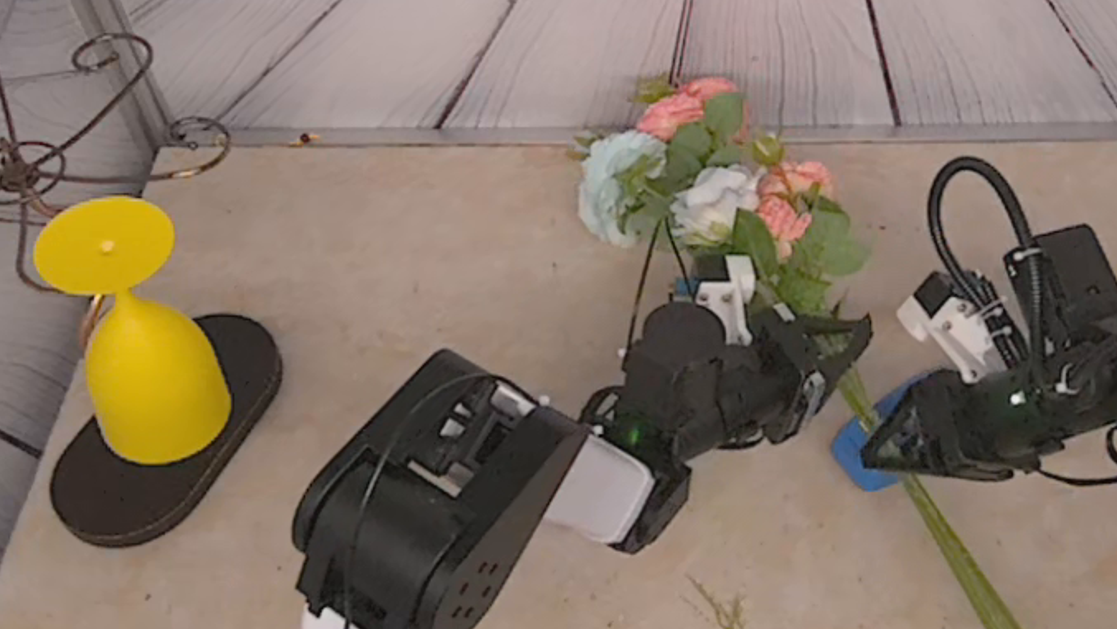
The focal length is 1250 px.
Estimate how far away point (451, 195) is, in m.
1.19
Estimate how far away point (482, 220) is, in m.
1.18
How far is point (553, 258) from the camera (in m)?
1.14
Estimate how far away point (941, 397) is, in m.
0.84
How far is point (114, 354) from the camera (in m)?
0.77
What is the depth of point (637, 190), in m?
1.08
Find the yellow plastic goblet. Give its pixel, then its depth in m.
(160, 400), 0.768 m
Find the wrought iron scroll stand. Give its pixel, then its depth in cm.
(9, 169), 76.9 cm
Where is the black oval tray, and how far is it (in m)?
(99, 497), 0.960 m
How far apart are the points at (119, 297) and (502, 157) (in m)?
0.53
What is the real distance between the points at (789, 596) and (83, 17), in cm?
80.1
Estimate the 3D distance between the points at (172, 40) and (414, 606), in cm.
79.5
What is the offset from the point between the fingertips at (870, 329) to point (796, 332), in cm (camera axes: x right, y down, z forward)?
-6.1, -0.1, -4.2
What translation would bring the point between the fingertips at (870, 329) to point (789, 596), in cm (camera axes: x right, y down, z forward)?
-6.6, 19.7, -3.8
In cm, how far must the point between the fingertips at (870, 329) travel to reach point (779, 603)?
21.7
